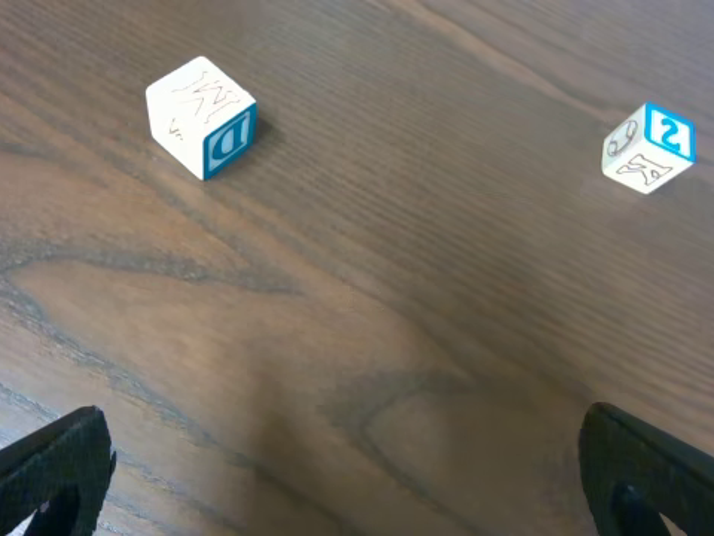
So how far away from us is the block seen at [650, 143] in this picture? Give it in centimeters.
About 23.7 centimeters
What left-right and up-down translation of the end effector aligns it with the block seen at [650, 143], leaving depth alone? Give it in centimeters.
Right: 15.4 centimeters; up: 2.8 centimeters
